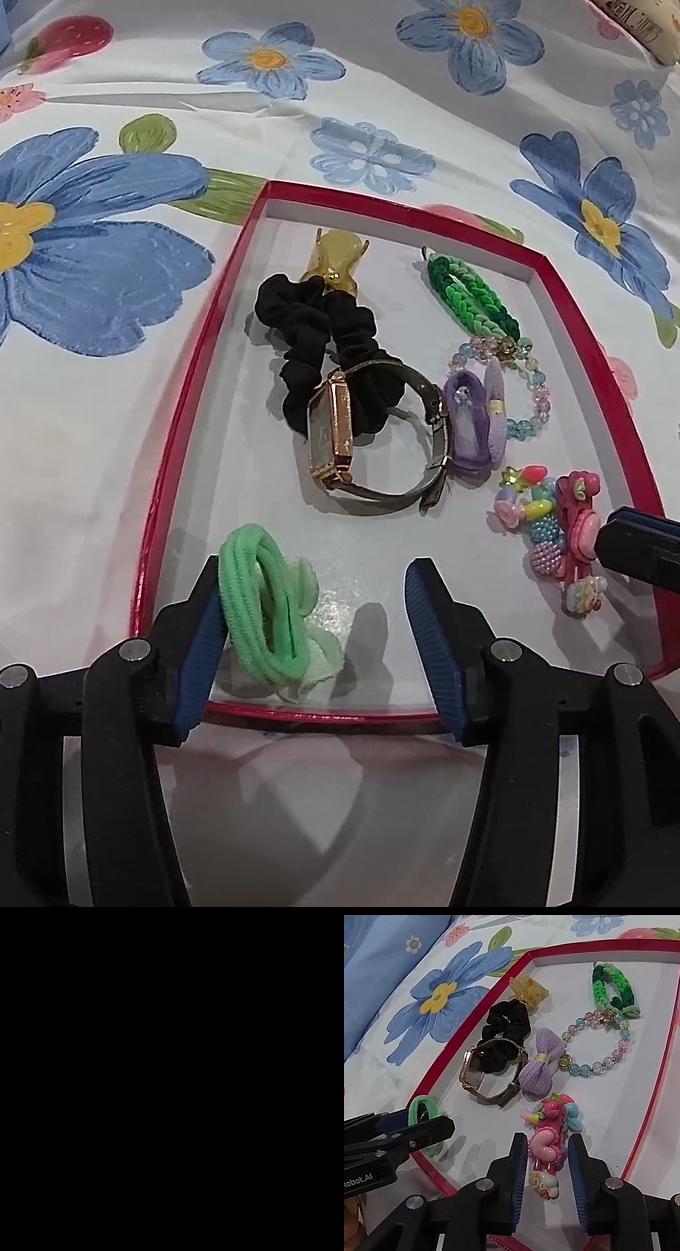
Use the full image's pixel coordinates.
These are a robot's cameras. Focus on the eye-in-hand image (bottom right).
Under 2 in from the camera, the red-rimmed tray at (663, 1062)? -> No
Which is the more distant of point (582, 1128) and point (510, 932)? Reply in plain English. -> Point (510, 932) is more distant.
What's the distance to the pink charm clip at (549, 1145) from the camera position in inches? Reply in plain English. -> 5.2 in, roughly.
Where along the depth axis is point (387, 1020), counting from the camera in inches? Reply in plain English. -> Point (387, 1020) sits about 18.2 in away.
